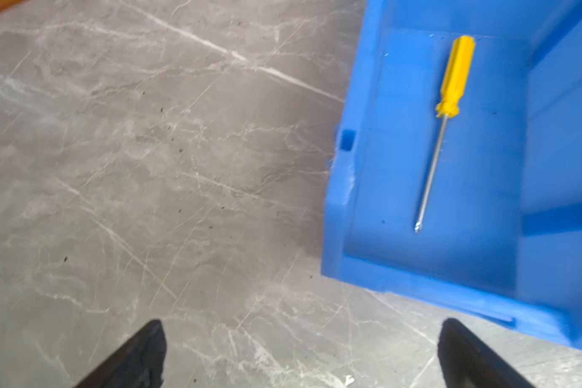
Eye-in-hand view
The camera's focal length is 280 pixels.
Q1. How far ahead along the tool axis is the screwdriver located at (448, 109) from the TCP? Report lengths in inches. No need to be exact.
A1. Estimated 7 in.

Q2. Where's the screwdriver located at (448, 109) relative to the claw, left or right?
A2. The answer is right.

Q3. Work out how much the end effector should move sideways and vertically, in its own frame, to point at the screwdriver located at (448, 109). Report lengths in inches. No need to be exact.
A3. You'd move 5 in right and 1 in up.

